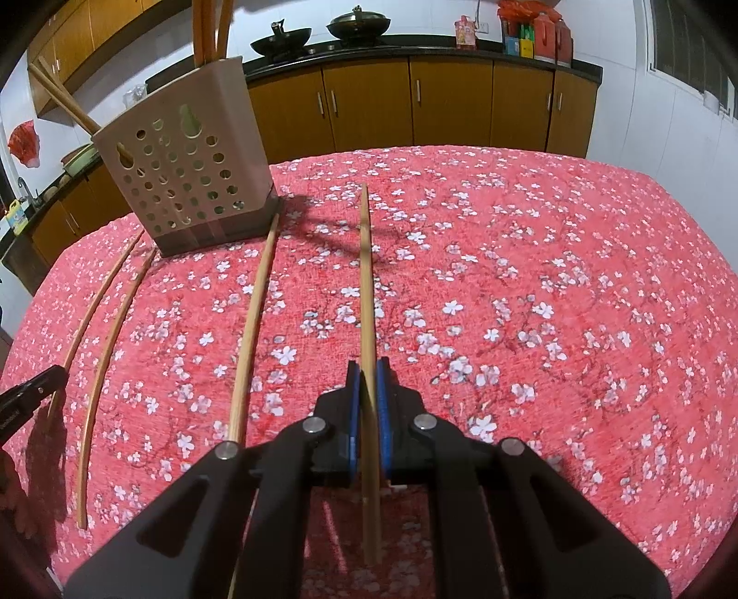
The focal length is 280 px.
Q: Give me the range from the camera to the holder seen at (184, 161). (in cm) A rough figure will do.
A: Approximately 16 cm.
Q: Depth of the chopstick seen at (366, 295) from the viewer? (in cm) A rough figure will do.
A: Approximately 16 cm.
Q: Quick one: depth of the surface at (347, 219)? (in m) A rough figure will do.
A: Approximately 0.22 m.
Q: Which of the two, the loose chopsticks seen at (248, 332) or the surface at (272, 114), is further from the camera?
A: The surface at (272, 114).
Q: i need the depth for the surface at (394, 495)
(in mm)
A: Approximately 94 mm.
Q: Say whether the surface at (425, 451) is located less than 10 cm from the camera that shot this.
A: Yes.
